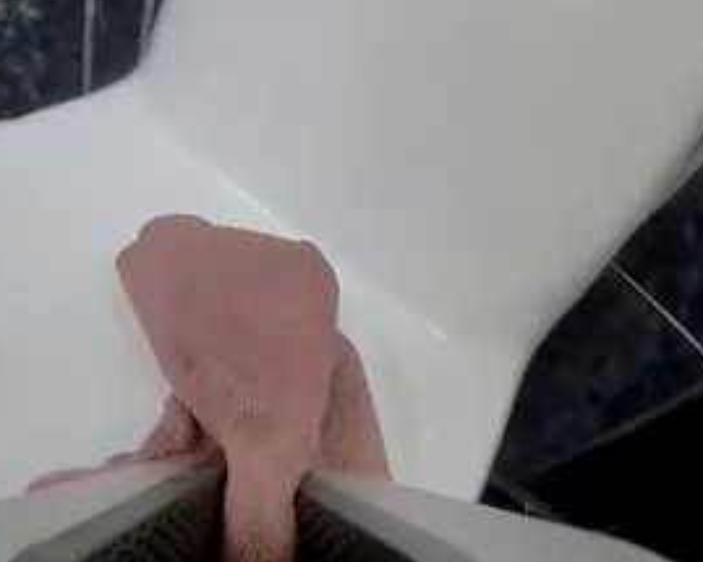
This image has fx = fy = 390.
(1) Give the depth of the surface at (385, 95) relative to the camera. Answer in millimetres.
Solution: 206
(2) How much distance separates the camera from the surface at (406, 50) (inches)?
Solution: 7.5
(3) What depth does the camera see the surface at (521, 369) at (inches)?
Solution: 11.7
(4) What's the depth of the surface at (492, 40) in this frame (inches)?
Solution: 6.9
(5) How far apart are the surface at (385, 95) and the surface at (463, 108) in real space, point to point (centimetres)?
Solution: 4.2
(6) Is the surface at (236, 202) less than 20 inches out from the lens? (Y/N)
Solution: Y
